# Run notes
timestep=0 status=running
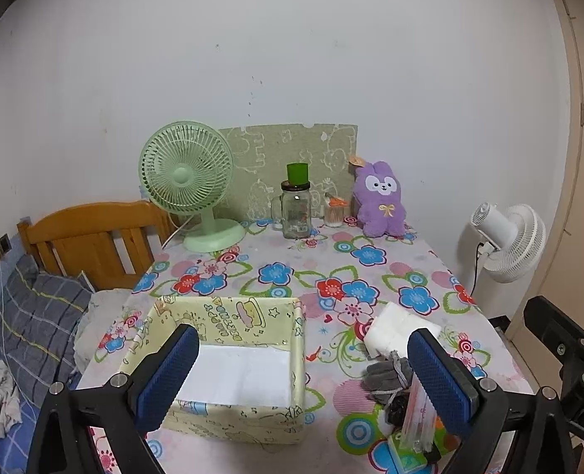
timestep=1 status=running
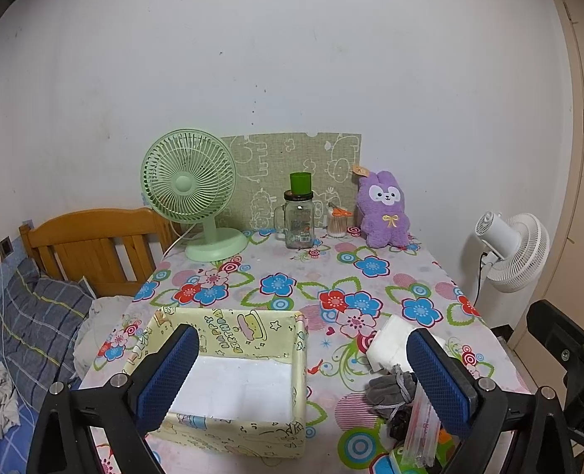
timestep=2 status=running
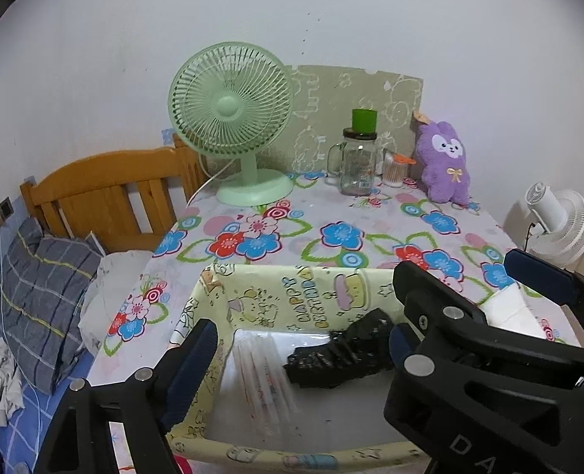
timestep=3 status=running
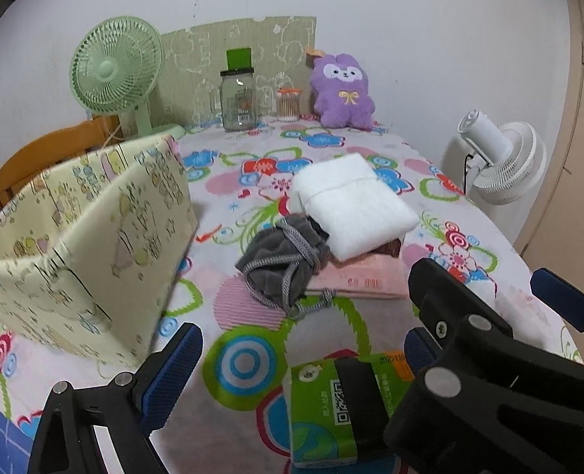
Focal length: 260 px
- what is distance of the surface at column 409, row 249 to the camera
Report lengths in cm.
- around 21.2 cm
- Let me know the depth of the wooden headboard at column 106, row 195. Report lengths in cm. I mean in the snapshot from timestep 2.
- around 67.5 cm
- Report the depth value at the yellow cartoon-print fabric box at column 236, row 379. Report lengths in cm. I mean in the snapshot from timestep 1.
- around 30.0 cm
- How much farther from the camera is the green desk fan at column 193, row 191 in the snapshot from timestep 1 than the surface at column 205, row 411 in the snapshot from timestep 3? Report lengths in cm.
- 38.6 cm
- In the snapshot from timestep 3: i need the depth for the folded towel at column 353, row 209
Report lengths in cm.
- around 18.0 cm
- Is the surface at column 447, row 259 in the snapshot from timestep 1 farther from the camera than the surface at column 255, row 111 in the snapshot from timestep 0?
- yes
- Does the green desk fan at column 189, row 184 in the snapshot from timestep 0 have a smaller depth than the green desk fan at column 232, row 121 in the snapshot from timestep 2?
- no
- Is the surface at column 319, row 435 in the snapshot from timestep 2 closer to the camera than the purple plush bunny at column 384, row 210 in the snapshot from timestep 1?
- yes
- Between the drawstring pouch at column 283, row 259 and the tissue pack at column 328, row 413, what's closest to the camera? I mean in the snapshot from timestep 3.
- the tissue pack
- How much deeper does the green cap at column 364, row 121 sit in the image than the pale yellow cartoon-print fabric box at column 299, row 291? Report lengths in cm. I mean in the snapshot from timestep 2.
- around 24.0 cm
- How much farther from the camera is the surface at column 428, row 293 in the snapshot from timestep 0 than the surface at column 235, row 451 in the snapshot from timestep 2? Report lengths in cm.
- 34.2 cm
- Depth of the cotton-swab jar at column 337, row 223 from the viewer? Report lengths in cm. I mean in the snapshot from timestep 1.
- around 69.2 cm
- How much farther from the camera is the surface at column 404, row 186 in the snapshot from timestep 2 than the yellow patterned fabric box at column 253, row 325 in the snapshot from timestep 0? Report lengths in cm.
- 27.4 cm
